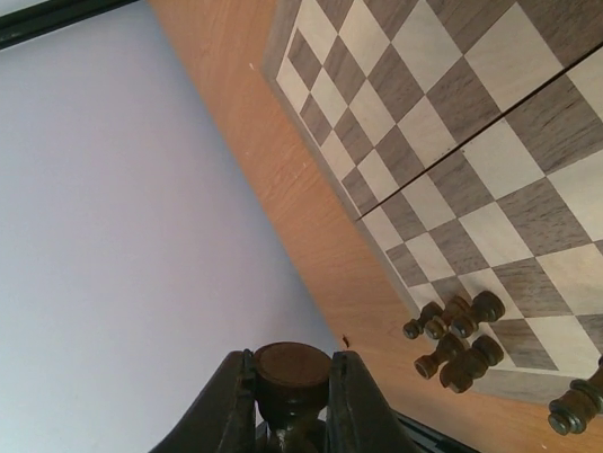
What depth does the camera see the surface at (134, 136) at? 65.4 cm, roughly.
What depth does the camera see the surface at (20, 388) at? 56.7 cm, roughly.
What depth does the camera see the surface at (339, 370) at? 7.9 cm, roughly.
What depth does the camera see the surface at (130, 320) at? 61.4 cm, roughly.
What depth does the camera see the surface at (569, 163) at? 15.9 cm, roughly.
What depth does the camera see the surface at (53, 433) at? 57.0 cm, roughly.
